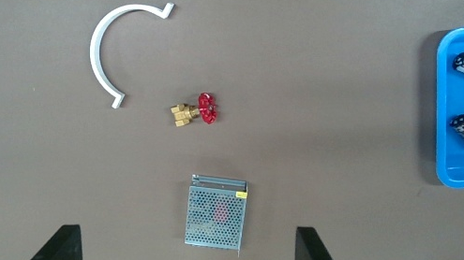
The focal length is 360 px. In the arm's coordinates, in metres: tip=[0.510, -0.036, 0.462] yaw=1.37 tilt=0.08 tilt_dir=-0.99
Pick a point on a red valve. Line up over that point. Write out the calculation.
Red valve: at (206, 105)
Going straight down, the gripper lands at: (220, 106)
Gap right in the image ≈ -0.022 m
Gap up in the image ≈ 0.008 m
Image right, in the arm's axes = (cos(yaw), sin(yaw)) = (cos(1.37), sin(1.37)) = (0.199, 0.980)
Image up, in the arm's axes = (-sin(yaw), cos(yaw)) = (-0.980, 0.199)
Move = gap right × image right + gap up × image up = -0.022 × (0.199, 0.980) + 0.008 × (-0.980, 0.199) = (-0.012, -0.020) m
New position = tip + move = (0.510, -0.036) + (-0.012, -0.020) = (0.498, -0.056) m
Distance to move = √((-0.012)² + (-0.020)²) = 0.023 m
Lined up to begin with (within 0.02 m)? 0.023 ≥ 0.02, so no
